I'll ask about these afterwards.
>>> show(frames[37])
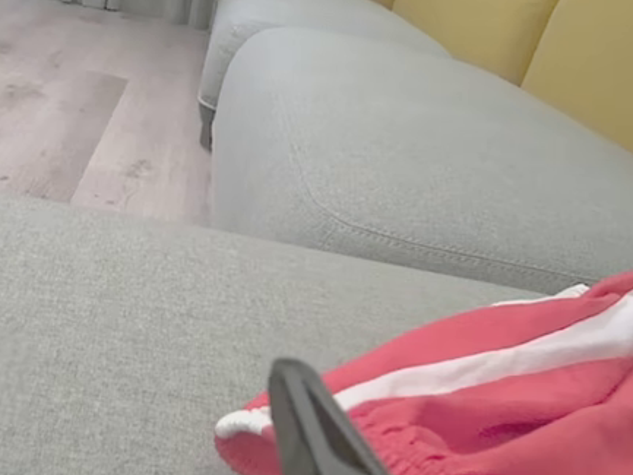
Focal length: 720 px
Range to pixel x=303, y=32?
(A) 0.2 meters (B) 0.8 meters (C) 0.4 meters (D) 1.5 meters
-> D
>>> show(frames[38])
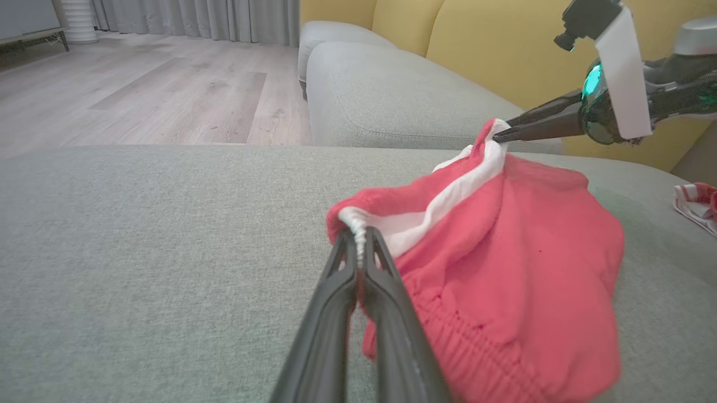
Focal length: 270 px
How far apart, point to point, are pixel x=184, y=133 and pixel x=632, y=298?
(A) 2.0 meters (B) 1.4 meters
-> B
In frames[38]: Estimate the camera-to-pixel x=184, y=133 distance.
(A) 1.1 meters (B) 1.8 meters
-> A
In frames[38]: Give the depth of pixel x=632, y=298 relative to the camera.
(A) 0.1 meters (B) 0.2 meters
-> B
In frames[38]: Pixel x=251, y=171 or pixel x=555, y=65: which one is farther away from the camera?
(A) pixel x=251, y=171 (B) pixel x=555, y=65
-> B
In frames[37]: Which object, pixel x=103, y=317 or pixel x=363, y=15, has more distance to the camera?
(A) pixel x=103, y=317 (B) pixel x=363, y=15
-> B
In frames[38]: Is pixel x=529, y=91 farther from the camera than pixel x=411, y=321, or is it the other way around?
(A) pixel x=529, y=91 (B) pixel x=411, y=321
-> A
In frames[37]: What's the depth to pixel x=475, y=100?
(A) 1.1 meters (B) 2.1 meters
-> A
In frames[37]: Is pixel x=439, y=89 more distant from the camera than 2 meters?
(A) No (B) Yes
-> A
